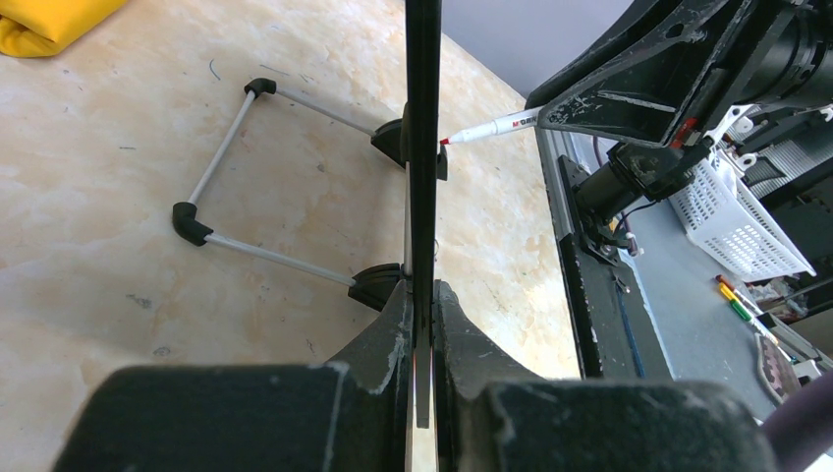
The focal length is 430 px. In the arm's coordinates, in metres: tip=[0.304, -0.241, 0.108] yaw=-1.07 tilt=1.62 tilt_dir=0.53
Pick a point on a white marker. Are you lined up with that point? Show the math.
White marker: at (522, 120)
Spot straight below the gripper: (316, 395)
Gap right in the image ≈ 0.055 m
Gap up in the image ≈ 0.132 m
Image right, in the arm's axes = (cos(yaw), sin(yaw)) = (cos(-1.07), sin(-1.07)) = (0.480, -0.877)
Image up, in the arm's axes = (-sin(yaw), cos(yaw)) = (0.877, 0.480)
Move = gap right × image right + gap up × image up = 0.055 × (0.480, -0.877) + 0.132 × (0.877, 0.480) = (0.142, 0.015) m
Goal = tip + move = (0.304, -0.241) + (0.142, 0.015) = (0.446, -0.226) m
Length of the move = √(0.142² + 0.015²) = 0.143 m
Lined up (within 0.02 m)? 0.143 ≥ 0.02, so no
